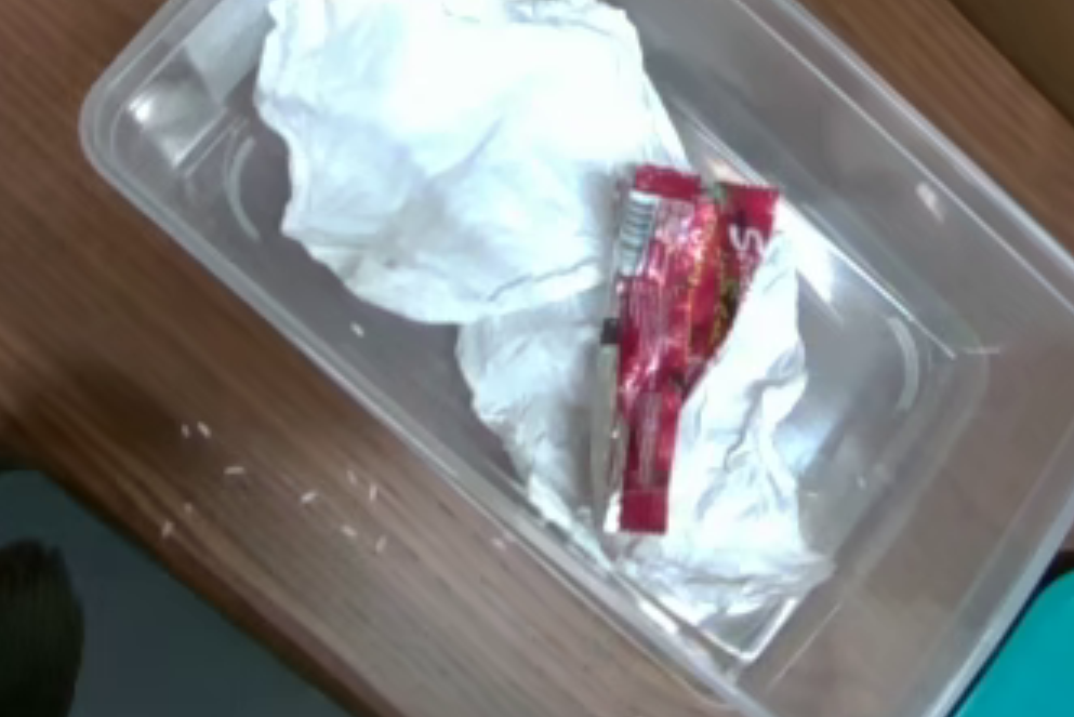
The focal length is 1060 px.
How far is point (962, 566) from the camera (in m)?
0.381
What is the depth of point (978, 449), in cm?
42.8
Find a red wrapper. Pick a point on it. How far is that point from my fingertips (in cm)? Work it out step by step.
Where the fingertips would meet: at (577, 600), depth ≈ 9.5 cm
Red wrapper: at (695, 225), depth ≈ 40.1 cm
Ahead = object depth − fingertip depth = 40.1 − 9.5 = 30.6 cm
Right of the fingertips ≈ 4.2 cm
Down from the fingertips ≈ -3.4 cm
Total distance = √(ahead² + right² + down²) = √(30.6² + 4.2² + (-3.4)²) = 31.1 cm
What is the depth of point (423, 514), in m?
0.401
